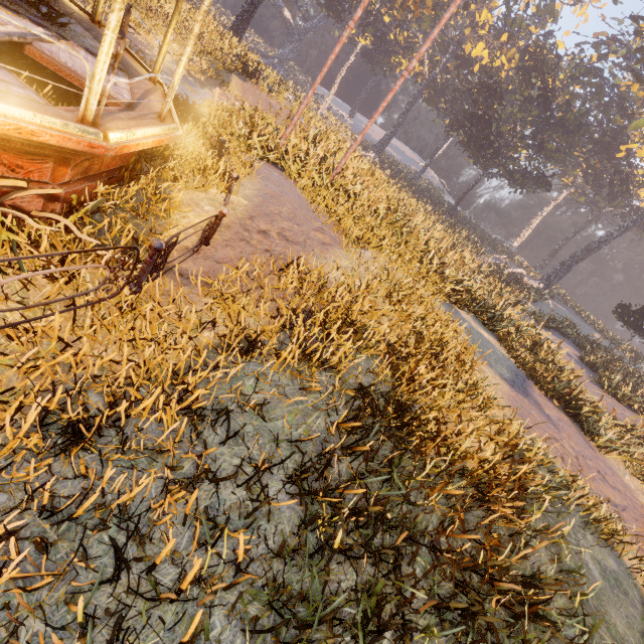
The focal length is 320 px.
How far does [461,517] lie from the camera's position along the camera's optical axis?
338 centimetres

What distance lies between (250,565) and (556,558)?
11.5 ft

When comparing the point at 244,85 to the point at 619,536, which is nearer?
the point at 619,536

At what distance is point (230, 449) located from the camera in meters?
3.23

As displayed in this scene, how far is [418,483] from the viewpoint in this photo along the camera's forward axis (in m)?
3.69

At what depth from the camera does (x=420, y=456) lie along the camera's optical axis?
3.93 meters

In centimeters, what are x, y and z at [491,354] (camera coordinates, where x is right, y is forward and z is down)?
(471, 895, 91)

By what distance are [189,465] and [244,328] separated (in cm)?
174

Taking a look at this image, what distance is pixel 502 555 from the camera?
10.4ft

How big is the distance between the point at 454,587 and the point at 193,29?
291 inches

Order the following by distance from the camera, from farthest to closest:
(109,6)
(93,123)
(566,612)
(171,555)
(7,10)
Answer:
(109,6) → (7,10) → (93,123) → (566,612) → (171,555)

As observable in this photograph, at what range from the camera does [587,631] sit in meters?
3.27

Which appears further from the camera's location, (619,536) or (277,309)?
(619,536)

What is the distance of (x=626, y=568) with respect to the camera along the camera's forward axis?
466cm

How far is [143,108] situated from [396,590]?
7106mm

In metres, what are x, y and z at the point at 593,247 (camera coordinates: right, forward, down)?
(26.45, 31.41, -7.31)

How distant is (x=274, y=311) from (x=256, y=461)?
215cm

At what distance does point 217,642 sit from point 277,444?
1482 mm

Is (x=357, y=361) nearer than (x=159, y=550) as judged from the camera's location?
No

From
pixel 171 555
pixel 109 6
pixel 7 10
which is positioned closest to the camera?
pixel 171 555

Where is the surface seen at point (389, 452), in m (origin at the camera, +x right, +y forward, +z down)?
(0.74, 3.49, 1.41)

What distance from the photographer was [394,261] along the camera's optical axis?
823cm

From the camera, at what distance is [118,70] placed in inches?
227
